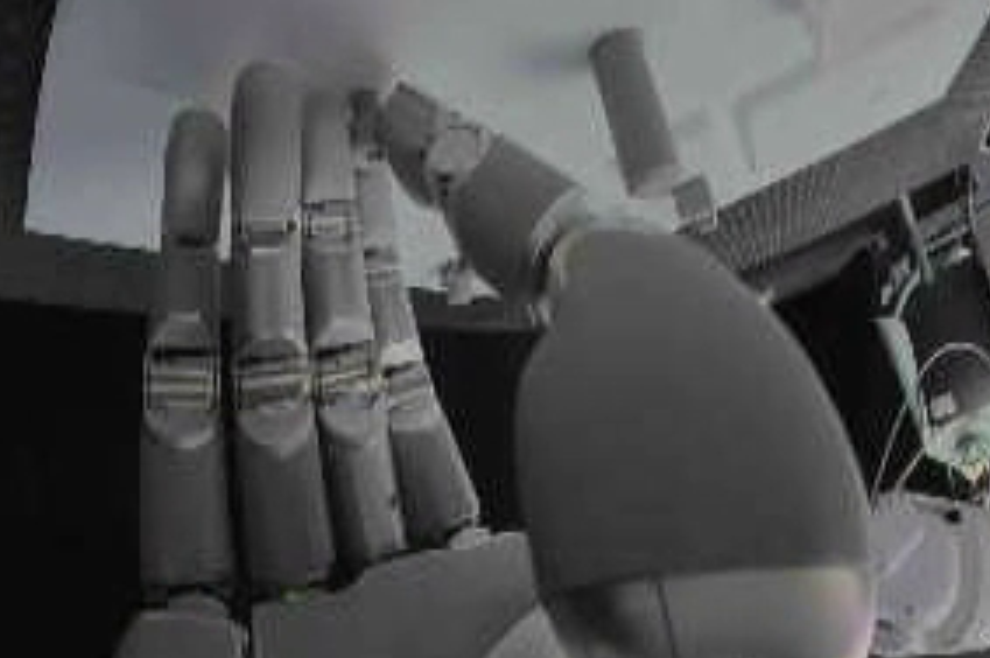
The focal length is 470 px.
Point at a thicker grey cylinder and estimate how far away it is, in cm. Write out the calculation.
Location: (641, 131)
Edge pixels: (613, 34), (658, 192)
Size in pixels = √((658 - 613)² + (192 - 34)²) = 164 px
Physical size ≈ 4.0 cm
Depth = focal length · physical size / size in pixels = 470 · 4.0 / 164 = 11.5 cm
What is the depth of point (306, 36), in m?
0.110
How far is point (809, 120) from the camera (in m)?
0.229
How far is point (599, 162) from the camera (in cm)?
21.5
